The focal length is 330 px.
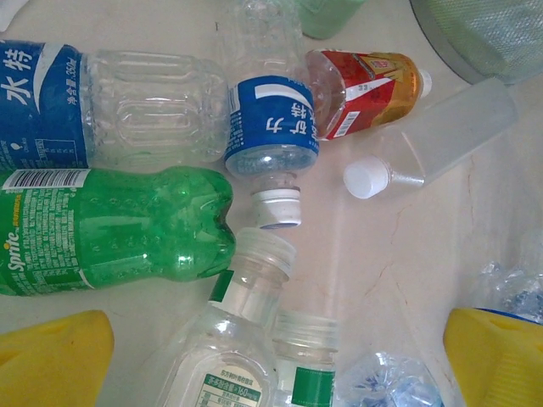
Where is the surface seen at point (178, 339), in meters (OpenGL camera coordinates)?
(-0.057, -0.083, -0.202)

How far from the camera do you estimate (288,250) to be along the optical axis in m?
0.196

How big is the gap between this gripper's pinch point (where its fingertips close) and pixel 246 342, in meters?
0.081

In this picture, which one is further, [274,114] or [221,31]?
[221,31]

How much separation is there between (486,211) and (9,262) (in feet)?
1.329

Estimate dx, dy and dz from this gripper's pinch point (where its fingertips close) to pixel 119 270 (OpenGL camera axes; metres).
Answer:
(-0.071, 0.005, -0.056)

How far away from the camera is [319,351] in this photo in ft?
0.617

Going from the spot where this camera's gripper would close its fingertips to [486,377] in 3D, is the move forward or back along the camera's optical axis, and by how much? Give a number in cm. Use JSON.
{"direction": "back", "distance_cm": 1.7}

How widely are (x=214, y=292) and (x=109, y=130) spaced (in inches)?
3.98

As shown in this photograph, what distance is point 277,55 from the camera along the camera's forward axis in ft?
0.688

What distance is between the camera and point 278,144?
0.193 meters

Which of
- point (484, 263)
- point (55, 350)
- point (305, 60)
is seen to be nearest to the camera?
point (55, 350)

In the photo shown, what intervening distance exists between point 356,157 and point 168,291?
0.191 metres

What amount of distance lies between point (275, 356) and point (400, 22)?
37.1cm

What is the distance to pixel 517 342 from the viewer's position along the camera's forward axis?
6.9 cm

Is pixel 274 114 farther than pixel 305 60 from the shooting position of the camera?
No

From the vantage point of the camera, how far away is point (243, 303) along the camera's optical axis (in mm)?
180

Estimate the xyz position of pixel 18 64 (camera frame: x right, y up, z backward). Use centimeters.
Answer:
(-10.9, 5.9, -14.2)

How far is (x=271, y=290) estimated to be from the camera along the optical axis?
0.190 metres

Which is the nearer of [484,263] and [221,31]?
[221,31]

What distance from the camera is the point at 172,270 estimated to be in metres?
0.160

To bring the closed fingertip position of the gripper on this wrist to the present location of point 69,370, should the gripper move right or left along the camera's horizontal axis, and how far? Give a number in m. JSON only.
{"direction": "left", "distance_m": 0.049}

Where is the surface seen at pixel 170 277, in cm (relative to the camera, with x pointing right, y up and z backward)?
(-5.1, -3.7, -16.6)

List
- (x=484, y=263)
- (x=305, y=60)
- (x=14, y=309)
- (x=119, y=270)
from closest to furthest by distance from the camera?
(x=119, y=270) → (x=14, y=309) → (x=305, y=60) → (x=484, y=263)

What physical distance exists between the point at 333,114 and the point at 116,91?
14.0 centimetres

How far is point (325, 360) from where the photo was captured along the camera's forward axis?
188 mm
